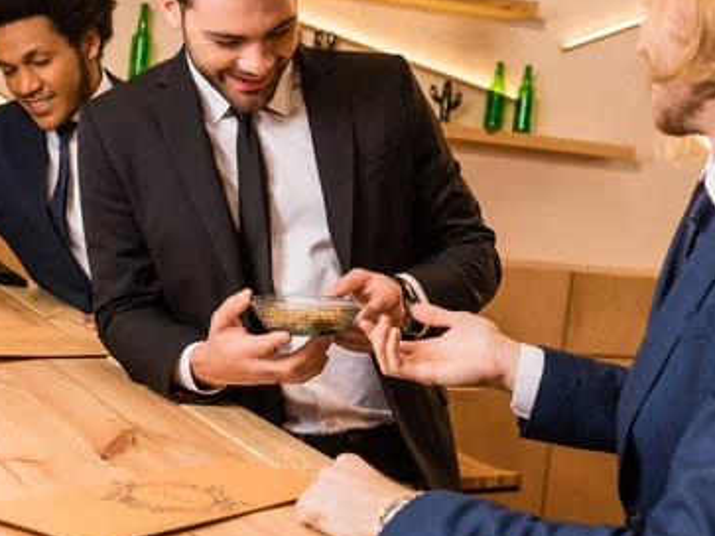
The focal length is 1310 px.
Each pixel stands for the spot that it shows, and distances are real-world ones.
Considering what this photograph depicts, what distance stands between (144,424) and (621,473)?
29.6 inches

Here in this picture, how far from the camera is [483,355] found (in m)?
1.84

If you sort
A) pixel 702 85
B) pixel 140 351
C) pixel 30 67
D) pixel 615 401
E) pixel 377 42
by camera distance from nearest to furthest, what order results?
pixel 702 85, pixel 615 401, pixel 140 351, pixel 30 67, pixel 377 42

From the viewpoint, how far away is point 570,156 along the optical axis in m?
5.68

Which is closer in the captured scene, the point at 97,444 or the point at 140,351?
the point at 97,444

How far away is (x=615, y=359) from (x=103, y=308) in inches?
138

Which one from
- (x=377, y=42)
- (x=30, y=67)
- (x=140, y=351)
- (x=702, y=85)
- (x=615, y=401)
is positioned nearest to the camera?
(x=702, y=85)

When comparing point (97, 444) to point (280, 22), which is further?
point (280, 22)

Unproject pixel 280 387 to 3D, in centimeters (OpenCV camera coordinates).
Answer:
(-14, 21, 233)

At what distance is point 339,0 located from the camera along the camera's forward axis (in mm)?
5091

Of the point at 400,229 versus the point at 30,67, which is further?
the point at 30,67

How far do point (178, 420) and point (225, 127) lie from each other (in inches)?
26.0

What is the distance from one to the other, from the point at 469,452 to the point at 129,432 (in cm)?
330

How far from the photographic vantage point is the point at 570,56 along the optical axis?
562cm

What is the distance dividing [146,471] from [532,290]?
365cm

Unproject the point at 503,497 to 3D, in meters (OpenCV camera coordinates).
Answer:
(0.55, 0.87, 4.98)

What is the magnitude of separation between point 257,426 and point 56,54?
1.59 meters

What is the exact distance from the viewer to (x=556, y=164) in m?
5.65

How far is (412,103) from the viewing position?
2519 millimetres

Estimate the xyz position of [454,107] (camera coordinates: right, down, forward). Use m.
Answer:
(0.39, -0.65, 5.33)

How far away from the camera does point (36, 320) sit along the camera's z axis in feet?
9.31

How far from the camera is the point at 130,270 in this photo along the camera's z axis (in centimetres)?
237

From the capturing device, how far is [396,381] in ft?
7.74
